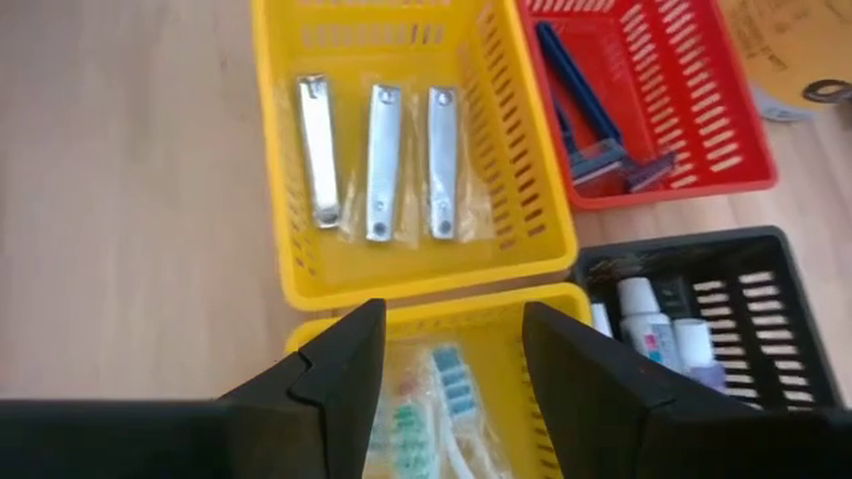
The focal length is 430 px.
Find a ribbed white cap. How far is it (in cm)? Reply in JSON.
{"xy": [694, 339], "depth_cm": 20.7}
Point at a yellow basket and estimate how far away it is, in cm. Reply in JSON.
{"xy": [442, 41], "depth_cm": 23.7}
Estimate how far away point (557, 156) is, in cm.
18.4
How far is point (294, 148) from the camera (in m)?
0.20
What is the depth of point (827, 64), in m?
0.24
